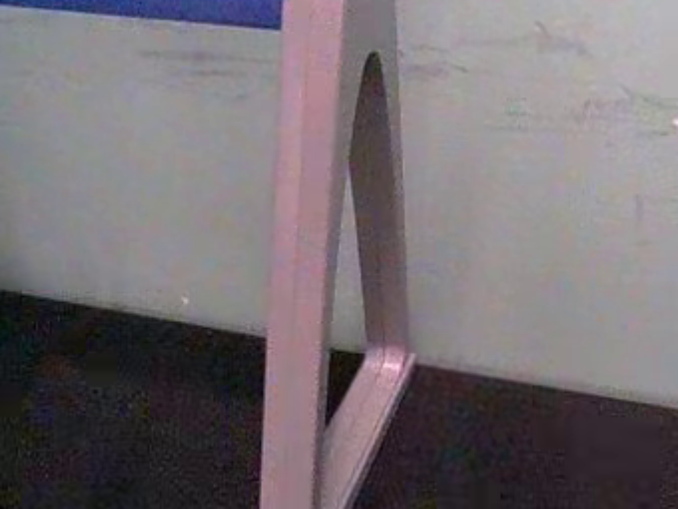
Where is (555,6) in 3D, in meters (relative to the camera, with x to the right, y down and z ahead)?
(0.098, -0.111, 0.356)

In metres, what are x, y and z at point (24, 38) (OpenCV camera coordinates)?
(-0.173, -0.118, 0.458)

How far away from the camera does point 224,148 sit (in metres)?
0.45

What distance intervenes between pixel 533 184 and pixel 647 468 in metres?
0.15

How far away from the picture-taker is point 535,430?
0.39 metres

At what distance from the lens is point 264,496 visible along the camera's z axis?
0.980ft

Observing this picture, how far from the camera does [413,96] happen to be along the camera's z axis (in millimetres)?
393

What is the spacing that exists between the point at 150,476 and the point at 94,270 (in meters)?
0.18

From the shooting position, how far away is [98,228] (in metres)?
0.50

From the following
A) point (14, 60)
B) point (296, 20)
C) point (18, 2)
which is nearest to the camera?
point (296, 20)

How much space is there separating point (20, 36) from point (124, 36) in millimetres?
65

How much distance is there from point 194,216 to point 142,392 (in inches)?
4.24

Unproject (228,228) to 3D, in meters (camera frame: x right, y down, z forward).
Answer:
(-0.064, -0.014, 0.469)

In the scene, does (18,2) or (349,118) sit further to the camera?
(18,2)

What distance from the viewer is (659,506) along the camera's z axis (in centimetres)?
34.4

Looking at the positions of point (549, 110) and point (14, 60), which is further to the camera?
point (14, 60)

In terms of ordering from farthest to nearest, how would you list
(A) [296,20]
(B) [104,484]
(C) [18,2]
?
1. (B) [104,484]
2. (C) [18,2]
3. (A) [296,20]

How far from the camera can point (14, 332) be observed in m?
0.49

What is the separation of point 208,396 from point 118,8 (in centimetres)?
21.5

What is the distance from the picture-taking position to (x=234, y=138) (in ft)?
1.45

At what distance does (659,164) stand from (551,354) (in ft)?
0.39

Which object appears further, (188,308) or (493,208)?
(188,308)

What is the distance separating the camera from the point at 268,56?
0.42 meters
